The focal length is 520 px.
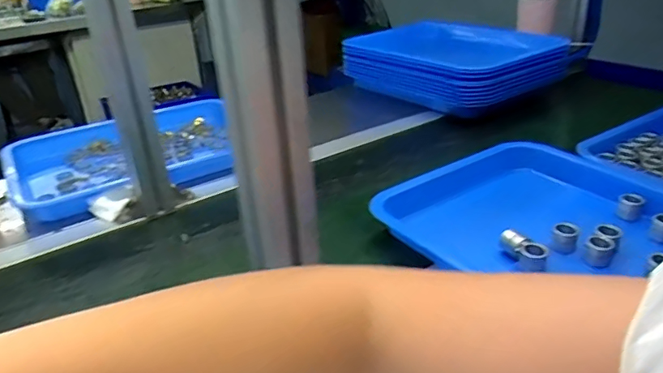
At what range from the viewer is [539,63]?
990mm

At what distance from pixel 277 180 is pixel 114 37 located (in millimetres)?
342

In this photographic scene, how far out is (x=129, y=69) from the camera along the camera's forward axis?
586 mm

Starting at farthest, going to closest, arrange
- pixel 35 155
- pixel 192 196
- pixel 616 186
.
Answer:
pixel 35 155 > pixel 192 196 > pixel 616 186

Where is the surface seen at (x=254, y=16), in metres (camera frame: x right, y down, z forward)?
(-0.044, -0.096, 0.293)

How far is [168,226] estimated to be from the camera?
64.9 cm

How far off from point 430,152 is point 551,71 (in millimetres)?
330

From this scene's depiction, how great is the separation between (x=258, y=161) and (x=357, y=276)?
0.122 metres

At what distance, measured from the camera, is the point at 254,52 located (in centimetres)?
30.5

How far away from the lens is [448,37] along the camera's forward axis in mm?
1132

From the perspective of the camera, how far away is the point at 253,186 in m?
0.351

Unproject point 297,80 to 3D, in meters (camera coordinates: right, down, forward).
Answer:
(-0.021, -0.065, 0.318)

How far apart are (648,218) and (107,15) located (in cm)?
63.5

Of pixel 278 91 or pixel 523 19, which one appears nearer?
pixel 278 91

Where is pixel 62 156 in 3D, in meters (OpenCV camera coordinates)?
(-0.431, -0.049, 0.828)

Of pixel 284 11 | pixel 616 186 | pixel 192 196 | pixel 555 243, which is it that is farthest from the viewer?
pixel 192 196

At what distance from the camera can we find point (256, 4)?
290mm

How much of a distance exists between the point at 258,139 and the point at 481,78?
72.5 centimetres

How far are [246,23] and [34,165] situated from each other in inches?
26.47

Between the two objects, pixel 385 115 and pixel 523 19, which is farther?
pixel 523 19

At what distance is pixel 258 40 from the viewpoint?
300mm

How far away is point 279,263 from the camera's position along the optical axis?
1.195ft

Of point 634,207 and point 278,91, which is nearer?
point 278,91
